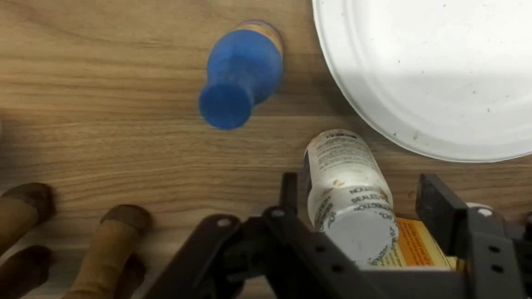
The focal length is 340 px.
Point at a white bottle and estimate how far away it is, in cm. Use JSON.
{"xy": [350, 171], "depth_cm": 17.3}
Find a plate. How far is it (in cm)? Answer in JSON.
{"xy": [462, 70], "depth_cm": 21.2}
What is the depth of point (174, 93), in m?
0.216
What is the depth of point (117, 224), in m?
0.233
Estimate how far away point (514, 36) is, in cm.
20.5
